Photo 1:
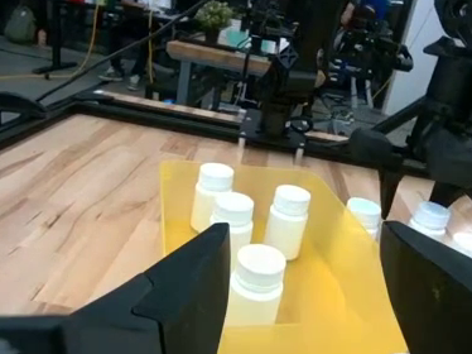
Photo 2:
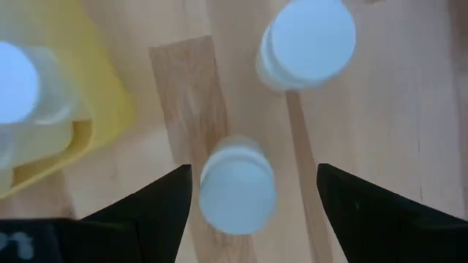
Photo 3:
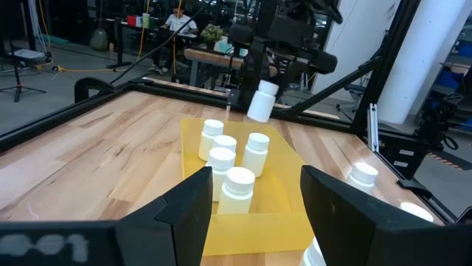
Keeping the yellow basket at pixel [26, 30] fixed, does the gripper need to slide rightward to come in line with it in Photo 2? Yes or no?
no
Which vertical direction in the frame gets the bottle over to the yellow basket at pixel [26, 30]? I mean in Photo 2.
up
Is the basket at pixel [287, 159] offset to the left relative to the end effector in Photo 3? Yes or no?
no
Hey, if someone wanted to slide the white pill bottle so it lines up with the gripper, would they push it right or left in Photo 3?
left
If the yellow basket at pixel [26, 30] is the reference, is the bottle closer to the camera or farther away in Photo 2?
closer
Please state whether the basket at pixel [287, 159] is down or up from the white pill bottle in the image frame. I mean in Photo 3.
down
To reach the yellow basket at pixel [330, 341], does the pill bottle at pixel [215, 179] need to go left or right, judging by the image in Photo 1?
right
